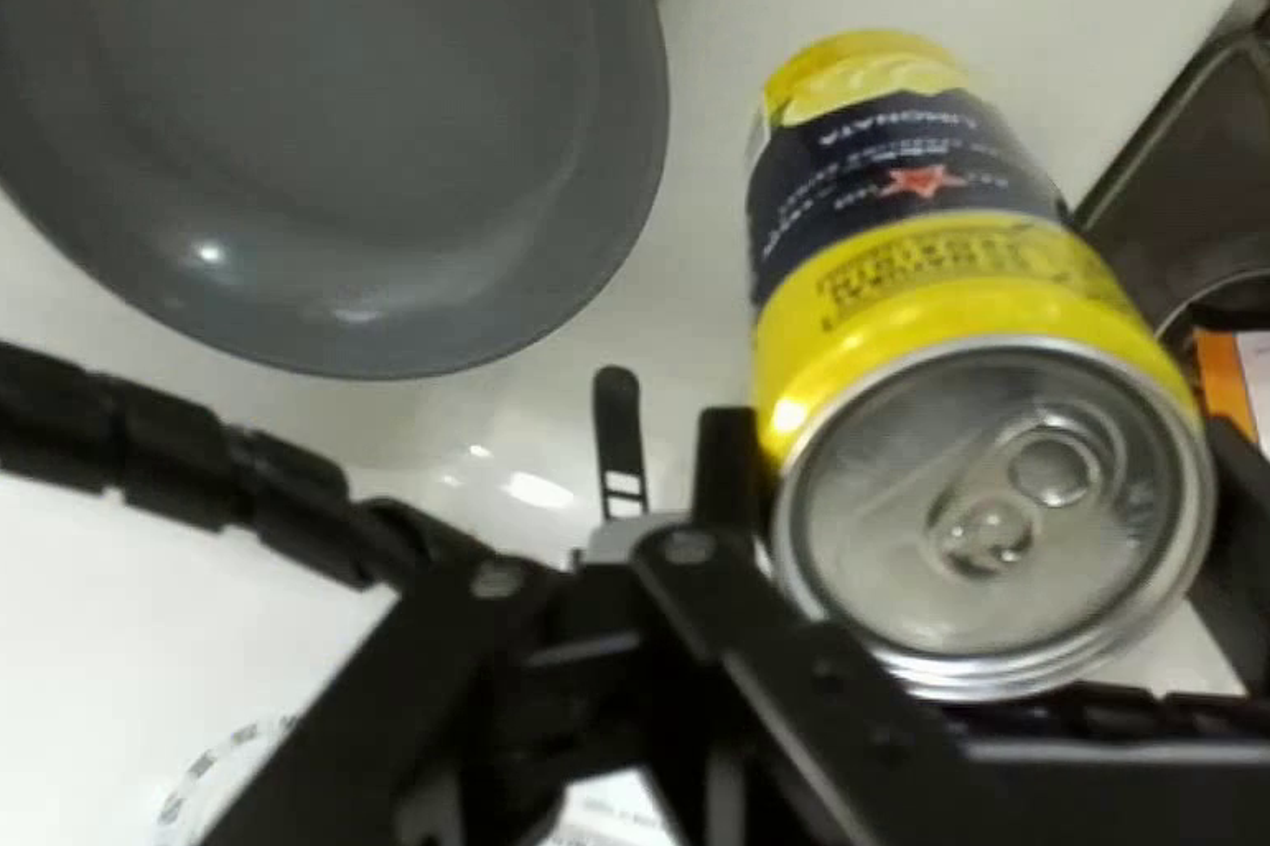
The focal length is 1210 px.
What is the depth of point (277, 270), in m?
0.395
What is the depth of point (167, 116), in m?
0.382
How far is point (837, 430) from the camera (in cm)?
14.7
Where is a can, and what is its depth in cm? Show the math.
Pixel: (975, 405)
Opposite edges: (754, 384), (1155, 341)
Size in pixels = sqrt((1155 - 754)**2 + (384 - 341)**2) = 403 px
True size ~ 5.0 cm
Depth = focal length * true size / size in pixels = 1210 * 5.0 / 403 = 15.0 cm
